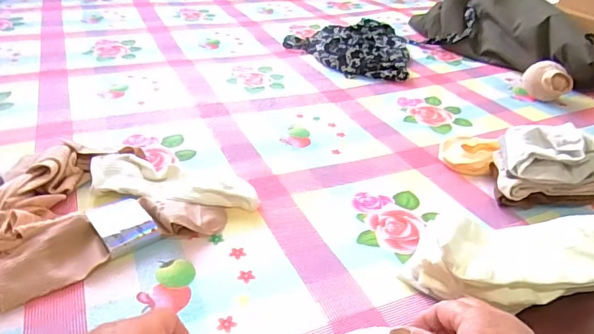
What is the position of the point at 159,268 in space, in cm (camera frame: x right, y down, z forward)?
(-13.8, 10.1, 45.7)

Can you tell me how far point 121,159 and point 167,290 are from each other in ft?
0.719

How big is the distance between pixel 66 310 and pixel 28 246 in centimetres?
8.6

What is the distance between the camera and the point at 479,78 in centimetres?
95.7

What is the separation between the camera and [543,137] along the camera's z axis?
0.563m

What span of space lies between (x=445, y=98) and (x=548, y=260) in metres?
0.498

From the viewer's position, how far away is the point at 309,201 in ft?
1.872

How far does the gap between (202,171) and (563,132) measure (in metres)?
0.454

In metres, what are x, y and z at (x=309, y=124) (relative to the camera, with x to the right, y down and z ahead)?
(0.022, -0.070, 0.758)

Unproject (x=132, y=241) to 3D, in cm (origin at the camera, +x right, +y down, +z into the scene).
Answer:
(-17.0, 7.6, 47.1)

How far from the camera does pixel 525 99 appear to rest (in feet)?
2.886

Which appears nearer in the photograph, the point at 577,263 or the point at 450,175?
the point at 577,263

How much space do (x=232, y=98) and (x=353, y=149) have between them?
262 mm

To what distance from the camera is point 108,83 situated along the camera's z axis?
0.847 meters

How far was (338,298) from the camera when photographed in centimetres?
43.2

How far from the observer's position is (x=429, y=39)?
3.691 feet

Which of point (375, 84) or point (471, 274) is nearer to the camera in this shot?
point (471, 274)

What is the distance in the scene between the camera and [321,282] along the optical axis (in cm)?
45.0

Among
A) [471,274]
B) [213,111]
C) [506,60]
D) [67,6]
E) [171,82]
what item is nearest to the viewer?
[471,274]

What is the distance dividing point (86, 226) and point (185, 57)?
609mm

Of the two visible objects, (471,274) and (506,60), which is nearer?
(471,274)

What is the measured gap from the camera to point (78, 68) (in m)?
0.913

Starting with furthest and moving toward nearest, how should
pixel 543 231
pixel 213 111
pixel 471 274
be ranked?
pixel 213 111
pixel 543 231
pixel 471 274
